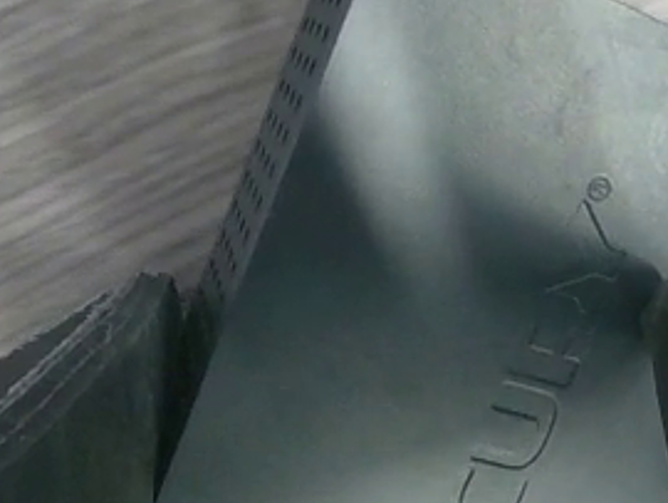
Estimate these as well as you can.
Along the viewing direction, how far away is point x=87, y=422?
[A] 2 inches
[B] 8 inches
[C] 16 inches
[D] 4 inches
D
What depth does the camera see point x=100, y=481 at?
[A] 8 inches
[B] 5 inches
B
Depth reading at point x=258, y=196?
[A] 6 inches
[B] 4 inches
A
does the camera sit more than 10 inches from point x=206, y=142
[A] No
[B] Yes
A
